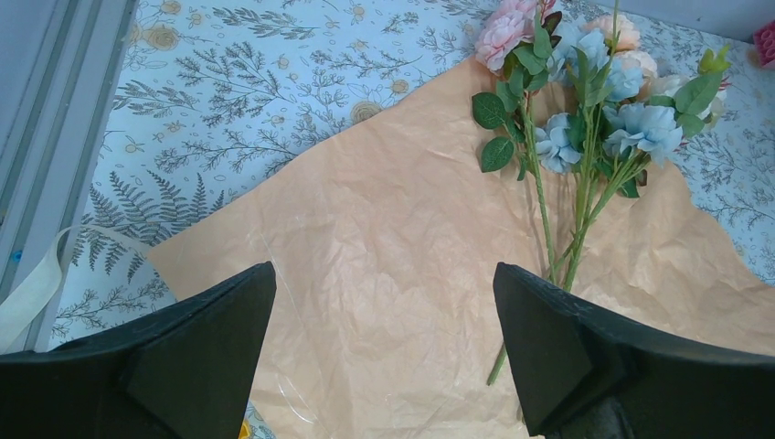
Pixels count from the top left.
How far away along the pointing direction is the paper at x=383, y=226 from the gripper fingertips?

6.4 in

